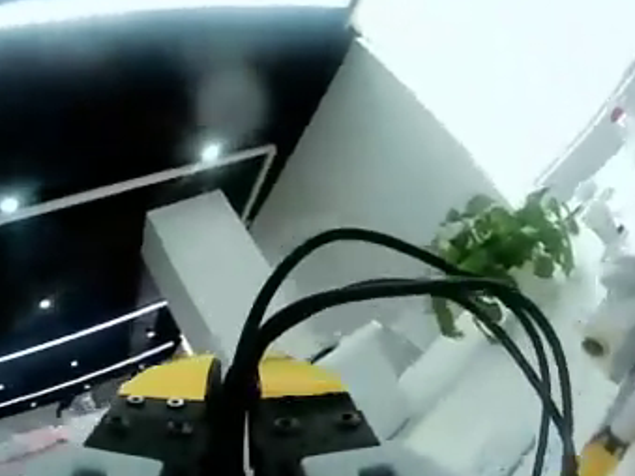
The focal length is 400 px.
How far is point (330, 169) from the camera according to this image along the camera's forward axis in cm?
361.2

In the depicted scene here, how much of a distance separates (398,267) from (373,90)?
1464 millimetres

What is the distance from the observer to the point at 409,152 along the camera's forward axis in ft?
9.64

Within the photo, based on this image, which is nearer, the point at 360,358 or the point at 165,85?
the point at 360,358

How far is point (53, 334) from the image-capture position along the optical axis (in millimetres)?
4121

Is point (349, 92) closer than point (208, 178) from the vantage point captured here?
Yes

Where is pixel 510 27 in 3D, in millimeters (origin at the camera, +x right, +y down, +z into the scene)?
(1284, -1207, 2013)

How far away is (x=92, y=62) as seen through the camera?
73.87 inches

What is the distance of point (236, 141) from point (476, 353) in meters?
2.91

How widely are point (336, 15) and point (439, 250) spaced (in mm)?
2530

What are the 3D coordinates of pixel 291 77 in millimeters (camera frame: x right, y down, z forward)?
(-192, -1319, 3089)

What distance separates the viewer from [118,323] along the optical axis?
4.76 meters

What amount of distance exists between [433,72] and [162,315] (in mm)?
4640

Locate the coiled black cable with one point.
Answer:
(491, 321)

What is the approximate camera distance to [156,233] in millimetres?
3079

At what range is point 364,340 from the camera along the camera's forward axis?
0.81 m

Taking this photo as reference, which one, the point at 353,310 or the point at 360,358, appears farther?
the point at 353,310

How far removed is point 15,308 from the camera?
10.778 feet
